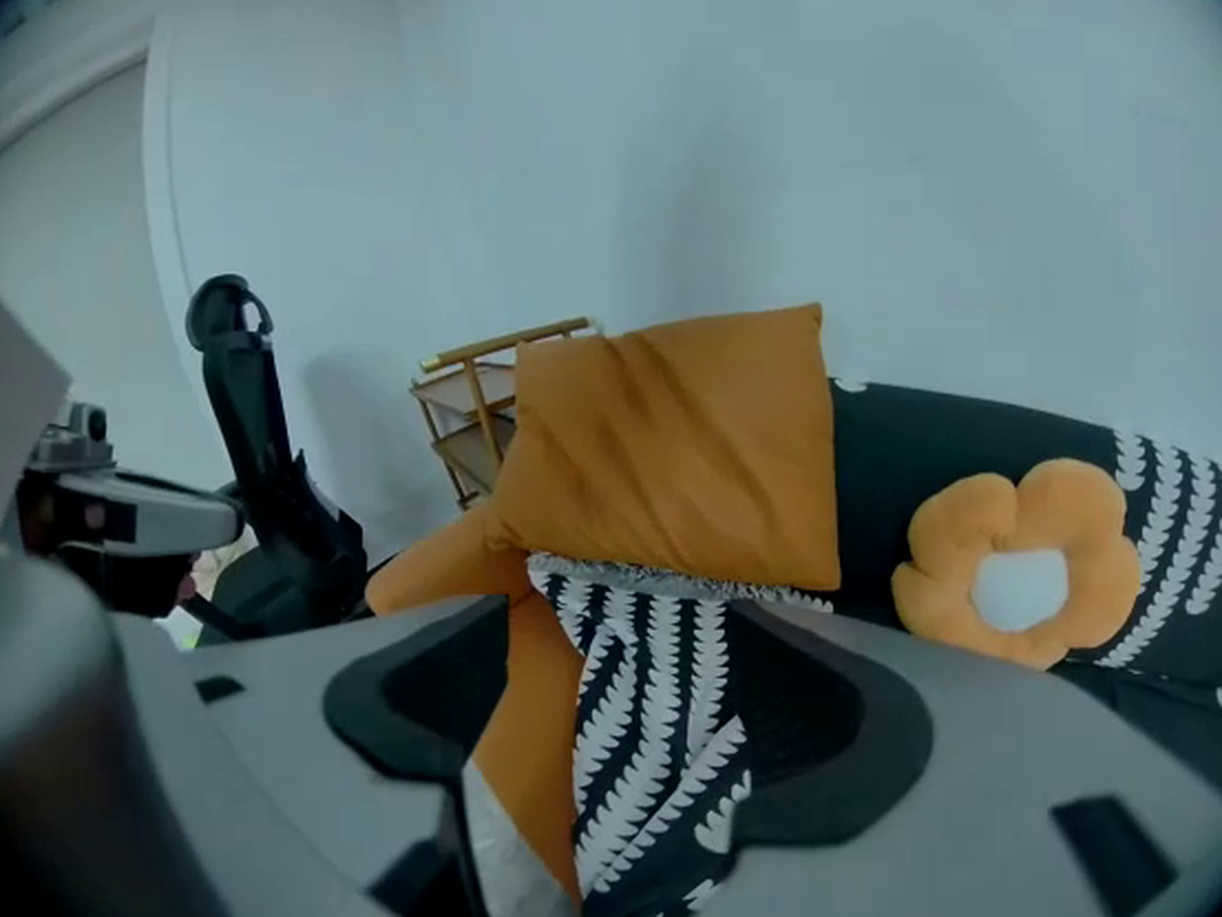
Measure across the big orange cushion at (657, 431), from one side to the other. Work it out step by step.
Real size ~ 33.9 cm
Edge pixels: (653, 328), (664, 566)
Size in the image = sqrt((664 - 653)**2 + (566 - 328)**2) = 238 px
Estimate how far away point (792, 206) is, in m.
0.382
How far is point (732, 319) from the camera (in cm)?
44.9
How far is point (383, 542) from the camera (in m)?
1.172
